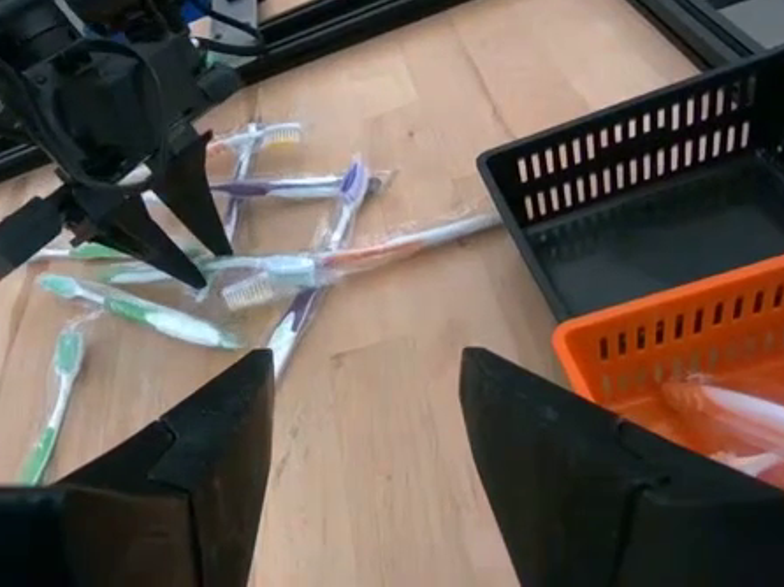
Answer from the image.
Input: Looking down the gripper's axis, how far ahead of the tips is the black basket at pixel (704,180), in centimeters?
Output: 19.4 cm
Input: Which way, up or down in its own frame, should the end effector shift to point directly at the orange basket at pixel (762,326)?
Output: down
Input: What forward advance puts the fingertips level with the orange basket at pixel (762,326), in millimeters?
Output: 99 mm
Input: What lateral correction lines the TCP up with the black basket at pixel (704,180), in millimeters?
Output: 192 mm right
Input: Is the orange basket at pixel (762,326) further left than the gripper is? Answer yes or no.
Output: no
